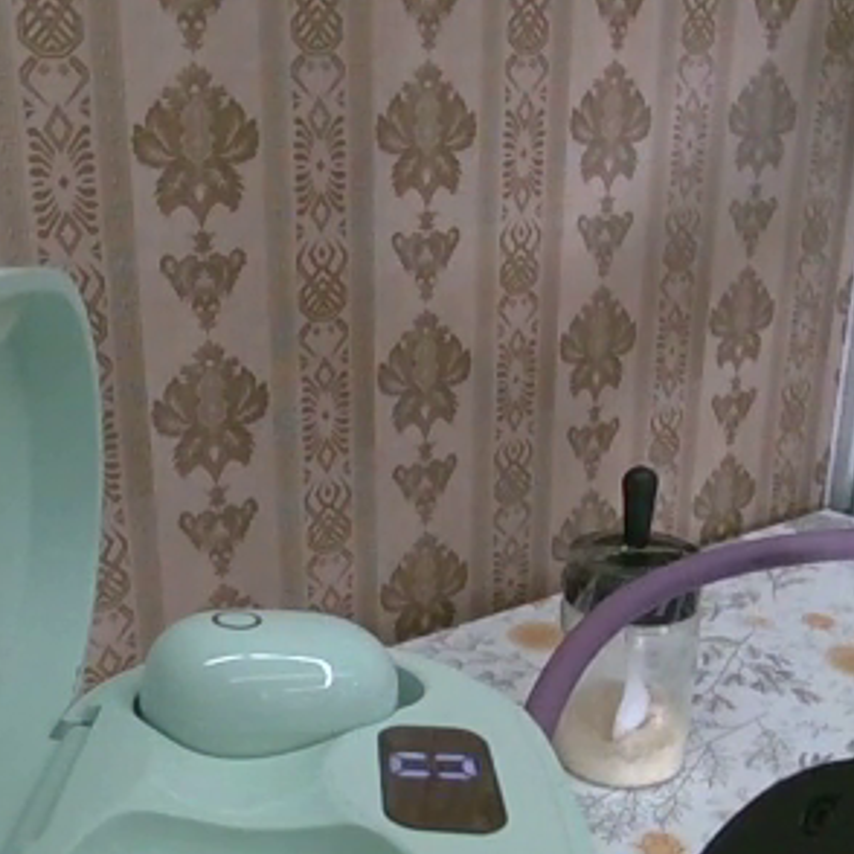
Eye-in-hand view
If this photo were printed across a two-page spread, which page would the seated earbud at <236, 681> be on, right or left?
left
Which half of the photo, right or left, would you crop off to keep the seated earbud at <236, 681>?
right
